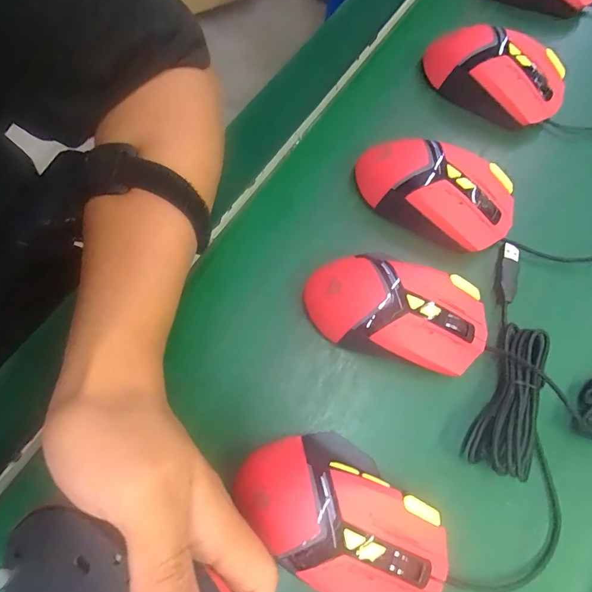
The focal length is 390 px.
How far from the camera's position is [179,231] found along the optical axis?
0.220m

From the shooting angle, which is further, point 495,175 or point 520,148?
point 520,148

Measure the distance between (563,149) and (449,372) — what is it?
0.248 m

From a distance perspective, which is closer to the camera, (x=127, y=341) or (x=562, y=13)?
(x=127, y=341)

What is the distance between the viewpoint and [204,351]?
0.921 ft

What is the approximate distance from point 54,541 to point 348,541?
13.4 cm

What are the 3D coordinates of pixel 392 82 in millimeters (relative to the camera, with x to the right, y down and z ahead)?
(100, -220, 403)

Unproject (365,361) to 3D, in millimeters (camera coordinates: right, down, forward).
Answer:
(48, 45, 270)

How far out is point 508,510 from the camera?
0.244 meters

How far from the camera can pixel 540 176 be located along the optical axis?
0.373 m

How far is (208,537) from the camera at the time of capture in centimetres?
16.1

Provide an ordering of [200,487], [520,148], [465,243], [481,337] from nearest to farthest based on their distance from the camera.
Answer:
[200,487]
[481,337]
[465,243]
[520,148]

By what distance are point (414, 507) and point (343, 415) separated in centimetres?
6.8

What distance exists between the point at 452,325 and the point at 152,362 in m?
0.179

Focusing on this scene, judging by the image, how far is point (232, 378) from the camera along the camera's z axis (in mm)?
271

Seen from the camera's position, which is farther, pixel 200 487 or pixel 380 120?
pixel 380 120

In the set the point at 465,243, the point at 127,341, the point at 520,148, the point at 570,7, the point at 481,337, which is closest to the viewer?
the point at 127,341

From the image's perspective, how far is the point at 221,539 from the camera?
165 millimetres

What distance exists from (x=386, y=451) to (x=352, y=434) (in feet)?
0.082

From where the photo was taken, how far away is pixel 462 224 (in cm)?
28.3

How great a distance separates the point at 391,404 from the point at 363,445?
0.032m

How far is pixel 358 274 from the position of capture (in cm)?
25.7

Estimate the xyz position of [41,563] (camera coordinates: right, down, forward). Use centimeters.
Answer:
(-10.9, 11.5, 16.9)
